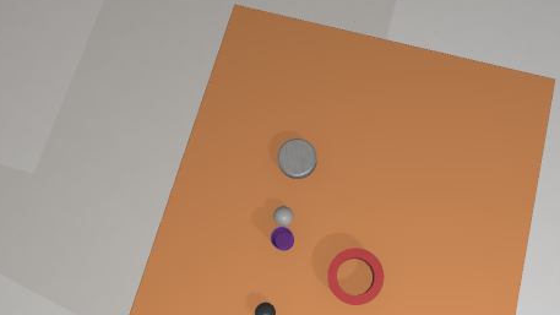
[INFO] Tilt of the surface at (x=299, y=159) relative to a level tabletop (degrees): 0
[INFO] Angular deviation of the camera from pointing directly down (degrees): 17
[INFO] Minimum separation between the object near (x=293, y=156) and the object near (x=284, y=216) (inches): 2.6
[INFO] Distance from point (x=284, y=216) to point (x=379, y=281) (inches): 9.2
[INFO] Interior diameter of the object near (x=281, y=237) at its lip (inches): 1.7
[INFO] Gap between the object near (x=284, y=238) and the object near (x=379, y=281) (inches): 3.4
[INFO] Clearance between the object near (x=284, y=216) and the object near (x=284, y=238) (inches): 0.3
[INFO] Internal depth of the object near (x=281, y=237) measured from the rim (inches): 2.3
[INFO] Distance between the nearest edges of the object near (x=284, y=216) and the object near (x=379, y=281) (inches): 4.7
